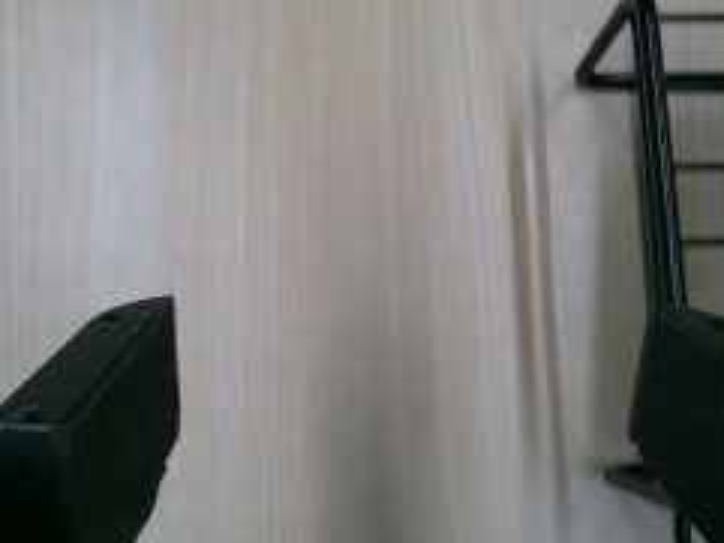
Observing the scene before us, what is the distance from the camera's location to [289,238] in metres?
0.173

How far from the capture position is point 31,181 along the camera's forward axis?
17.1 centimetres

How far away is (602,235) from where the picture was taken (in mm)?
178

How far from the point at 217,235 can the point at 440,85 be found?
7.3 cm

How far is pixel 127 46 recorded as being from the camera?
0.178 m

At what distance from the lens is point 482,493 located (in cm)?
16.6

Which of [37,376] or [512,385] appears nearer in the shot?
[37,376]

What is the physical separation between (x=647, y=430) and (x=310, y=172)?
0.363 feet

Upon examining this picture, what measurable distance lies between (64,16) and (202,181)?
0.061 m

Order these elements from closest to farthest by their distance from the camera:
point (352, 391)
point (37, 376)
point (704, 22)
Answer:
point (37, 376), point (352, 391), point (704, 22)

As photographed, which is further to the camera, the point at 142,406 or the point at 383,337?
the point at 383,337

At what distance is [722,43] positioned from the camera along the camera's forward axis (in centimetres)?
18.7

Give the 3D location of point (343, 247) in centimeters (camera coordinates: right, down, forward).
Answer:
(-0.5, -0.6, 17.3)

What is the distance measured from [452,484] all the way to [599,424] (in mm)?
41

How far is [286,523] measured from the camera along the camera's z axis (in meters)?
0.162

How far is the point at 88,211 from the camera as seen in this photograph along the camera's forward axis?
17.1cm

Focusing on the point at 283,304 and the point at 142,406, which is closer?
the point at 142,406

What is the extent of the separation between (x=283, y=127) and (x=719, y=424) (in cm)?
13.1

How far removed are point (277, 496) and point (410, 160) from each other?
3.72 inches

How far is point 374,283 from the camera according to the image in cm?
17.2

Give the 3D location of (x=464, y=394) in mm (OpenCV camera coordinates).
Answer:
(26, 32, 169)

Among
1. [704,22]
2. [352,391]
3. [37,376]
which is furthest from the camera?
[704,22]

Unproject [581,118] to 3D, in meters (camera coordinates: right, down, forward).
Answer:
(0.060, -0.042, 0.182)
